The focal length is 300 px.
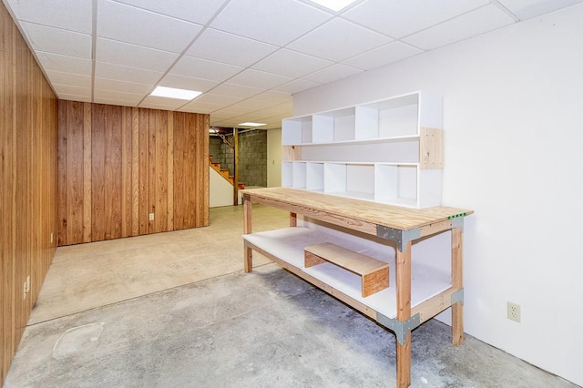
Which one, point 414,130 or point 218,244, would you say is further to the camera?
point 218,244

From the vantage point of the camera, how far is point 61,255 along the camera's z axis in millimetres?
4199

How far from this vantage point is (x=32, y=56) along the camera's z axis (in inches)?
103

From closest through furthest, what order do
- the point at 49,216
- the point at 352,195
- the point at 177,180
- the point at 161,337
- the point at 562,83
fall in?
the point at 562,83, the point at 161,337, the point at 352,195, the point at 49,216, the point at 177,180

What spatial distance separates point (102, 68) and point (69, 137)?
2.30m

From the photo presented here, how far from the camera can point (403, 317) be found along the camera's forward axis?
174 centimetres

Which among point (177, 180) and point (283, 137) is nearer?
point (283, 137)

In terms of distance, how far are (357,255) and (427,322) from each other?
835 mm

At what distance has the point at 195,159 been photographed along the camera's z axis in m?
5.85

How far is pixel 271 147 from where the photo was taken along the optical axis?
32.4 feet

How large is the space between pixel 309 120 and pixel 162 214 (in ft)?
11.2

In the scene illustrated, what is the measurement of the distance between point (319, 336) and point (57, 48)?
3102 millimetres

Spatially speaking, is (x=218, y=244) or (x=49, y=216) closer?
(x=49, y=216)

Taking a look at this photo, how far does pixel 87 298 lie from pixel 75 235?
2383 millimetres

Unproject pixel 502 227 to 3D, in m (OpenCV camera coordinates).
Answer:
(1.44, 0.23, 2.07)

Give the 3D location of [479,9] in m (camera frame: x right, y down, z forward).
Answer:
(1.11, -1.09, 1.79)

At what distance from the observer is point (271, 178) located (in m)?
9.99

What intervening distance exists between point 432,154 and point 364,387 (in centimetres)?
164

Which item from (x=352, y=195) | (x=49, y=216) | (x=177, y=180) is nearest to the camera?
(x=352, y=195)

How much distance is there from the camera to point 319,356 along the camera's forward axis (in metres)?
2.04

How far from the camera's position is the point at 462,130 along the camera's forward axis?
2260 millimetres

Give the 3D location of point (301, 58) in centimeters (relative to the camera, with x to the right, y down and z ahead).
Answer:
(8, -119, 266)

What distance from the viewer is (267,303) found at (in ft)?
9.18
